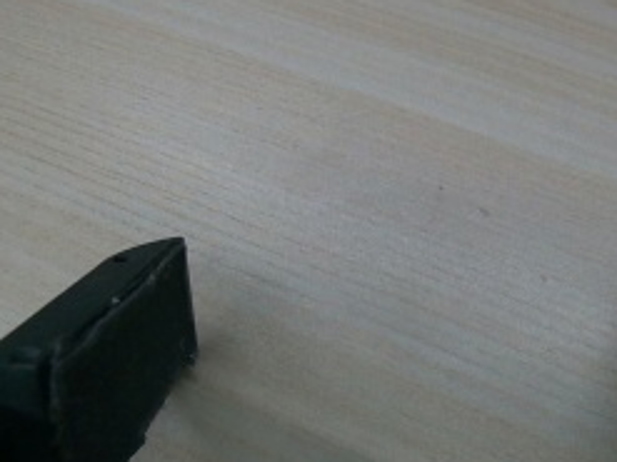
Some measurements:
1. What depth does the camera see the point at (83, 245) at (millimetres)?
118 millimetres from the camera.
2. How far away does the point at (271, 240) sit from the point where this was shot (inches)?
I'd estimate 4.5 inches.
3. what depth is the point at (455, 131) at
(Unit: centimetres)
It's about 12.0 centimetres away.
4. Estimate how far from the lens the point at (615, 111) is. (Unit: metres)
Roughly 0.117 metres from the viewpoint.
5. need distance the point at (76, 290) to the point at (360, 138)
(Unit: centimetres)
Roughly 6.9 centimetres.
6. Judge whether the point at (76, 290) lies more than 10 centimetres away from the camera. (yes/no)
no
